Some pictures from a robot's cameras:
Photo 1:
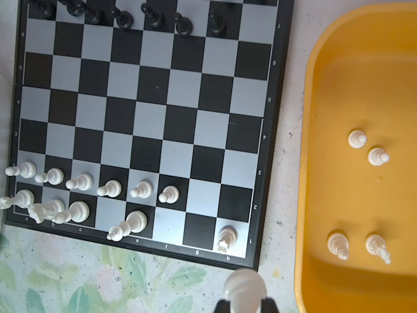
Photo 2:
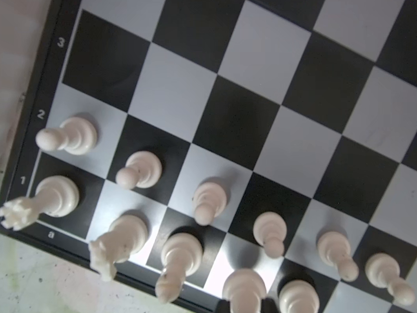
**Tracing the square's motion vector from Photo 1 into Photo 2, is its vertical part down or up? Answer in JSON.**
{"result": "up"}

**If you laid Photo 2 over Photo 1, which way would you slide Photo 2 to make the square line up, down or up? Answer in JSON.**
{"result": "down"}

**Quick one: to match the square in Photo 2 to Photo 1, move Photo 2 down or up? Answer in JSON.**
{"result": "down"}

